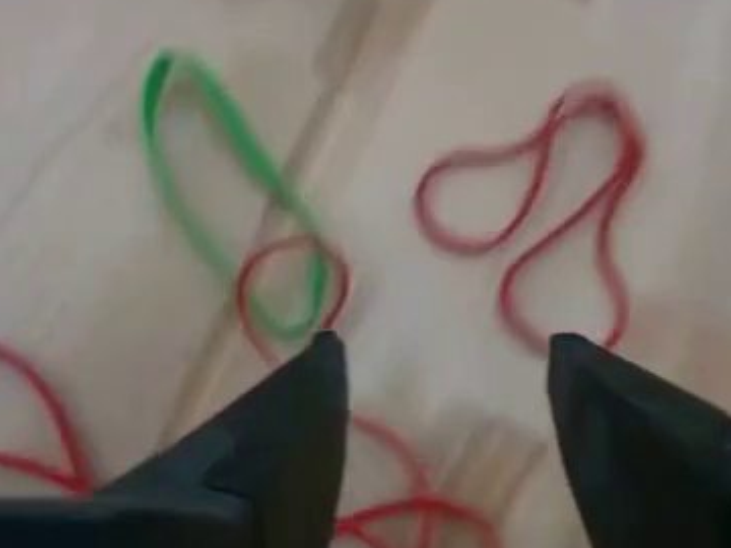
Question: Could you estimate how much farther the spot at 1,258 is from the camera than the spot at 271,441? I need it in centimeters. Round it.
Answer: about 9 centimeters

Question: Could you estimate how much farther the spot at 652,31 is from the camera than the spot at 392,299? I need it in centimeters. Round it.
Answer: about 3 centimeters

Question: How far is the spot at 392,299 away from the spot at 622,402? I need it in centimeters. Round it.
Answer: about 9 centimeters

Question: Tell me the distance from the viewpoint to the spot at 384,61. I need it in centimeters. Round it.
Answer: about 18 centimeters

Question: does the camera sit more than 20 centimeters from the spot at 681,544
True or false?
Answer: false

Question: depth from camera for the spot at 622,402
I need it in centimeters. Round it.
Answer: about 8 centimeters

